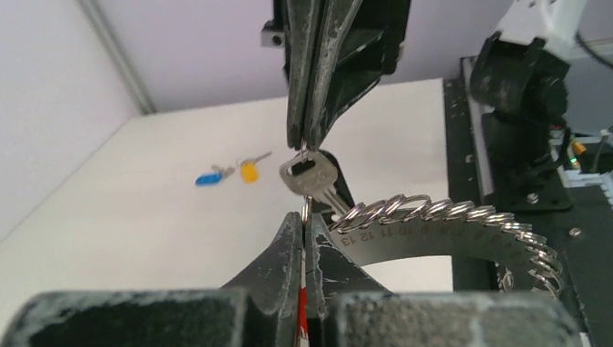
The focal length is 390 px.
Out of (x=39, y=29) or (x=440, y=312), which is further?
(x=39, y=29)

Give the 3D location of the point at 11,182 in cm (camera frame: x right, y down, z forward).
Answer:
(-50.7, 1.5, 67.0)

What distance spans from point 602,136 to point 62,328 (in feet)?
1.882

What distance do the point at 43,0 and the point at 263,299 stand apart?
2.953ft

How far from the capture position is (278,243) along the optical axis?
0.109 meters

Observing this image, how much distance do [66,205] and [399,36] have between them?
0.690 m

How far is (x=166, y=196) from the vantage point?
630mm

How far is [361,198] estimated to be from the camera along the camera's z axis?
50.9cm

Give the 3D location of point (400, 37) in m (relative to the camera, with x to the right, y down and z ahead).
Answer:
(0.048, -0.069, 0.200)

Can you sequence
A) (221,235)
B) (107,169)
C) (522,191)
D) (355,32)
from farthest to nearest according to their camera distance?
1. (107,169)
2. (221,235)
3. (522,191)
4. (355,32)

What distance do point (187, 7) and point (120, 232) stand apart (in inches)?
18.62

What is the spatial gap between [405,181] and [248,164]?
0.253 m

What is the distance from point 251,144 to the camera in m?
0.692

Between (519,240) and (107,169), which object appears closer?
(519,240)

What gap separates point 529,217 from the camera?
15.85 inches

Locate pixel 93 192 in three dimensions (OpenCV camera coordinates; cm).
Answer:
(-38.4, 3.4, 70.4)

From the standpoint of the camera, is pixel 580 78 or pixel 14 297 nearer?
pixel 14 297

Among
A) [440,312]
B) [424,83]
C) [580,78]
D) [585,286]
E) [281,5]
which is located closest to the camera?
[440,312]

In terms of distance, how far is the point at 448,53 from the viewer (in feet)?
2.406

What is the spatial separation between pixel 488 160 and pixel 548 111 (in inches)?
4.25

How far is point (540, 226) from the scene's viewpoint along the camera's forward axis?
1.279ft

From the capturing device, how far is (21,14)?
0.698 meters

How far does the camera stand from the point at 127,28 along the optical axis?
85.5 cm
